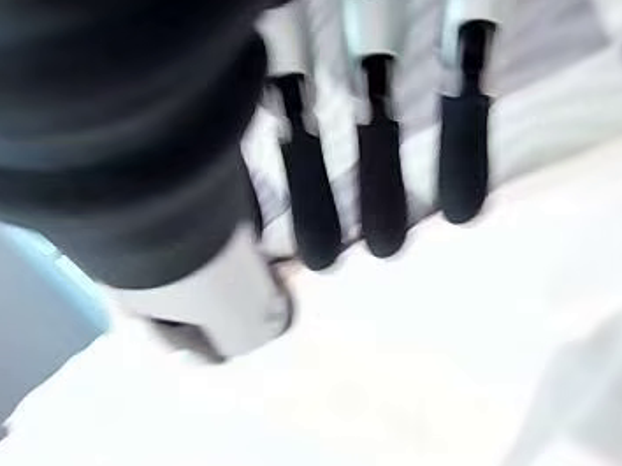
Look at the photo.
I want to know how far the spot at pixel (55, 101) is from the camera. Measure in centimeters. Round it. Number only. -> 6
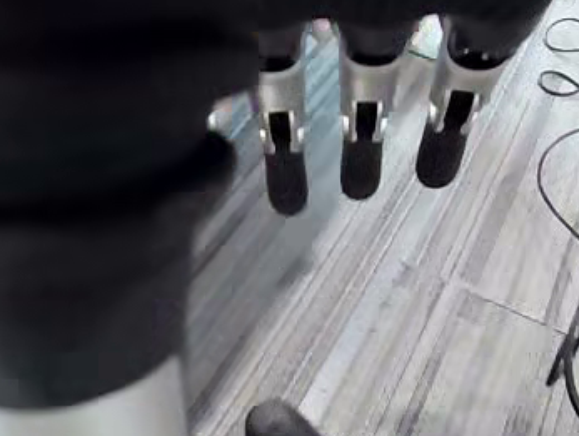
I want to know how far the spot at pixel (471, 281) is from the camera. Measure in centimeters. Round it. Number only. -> 72
